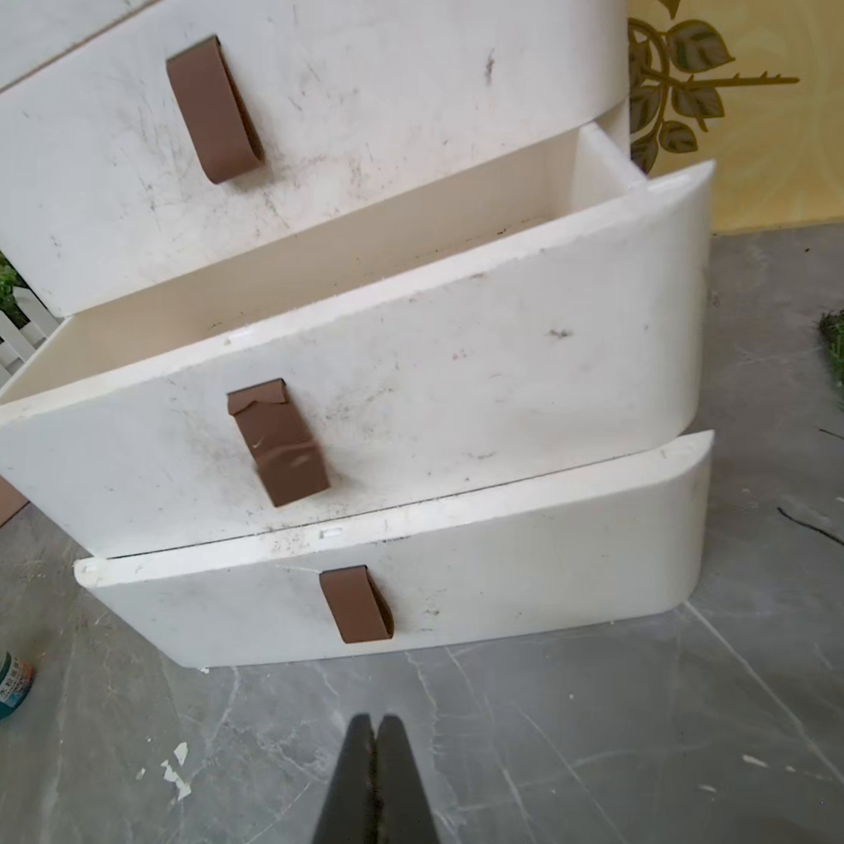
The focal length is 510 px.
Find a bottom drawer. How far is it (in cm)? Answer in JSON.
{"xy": [569, 548], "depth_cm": 18.4}
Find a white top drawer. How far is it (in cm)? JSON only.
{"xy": [387, 90], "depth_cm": 16.7}
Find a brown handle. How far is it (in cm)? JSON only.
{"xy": [353, 598], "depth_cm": 19.2}
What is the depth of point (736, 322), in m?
0.312
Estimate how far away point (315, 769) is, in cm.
21.0
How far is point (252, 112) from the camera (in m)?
0.171
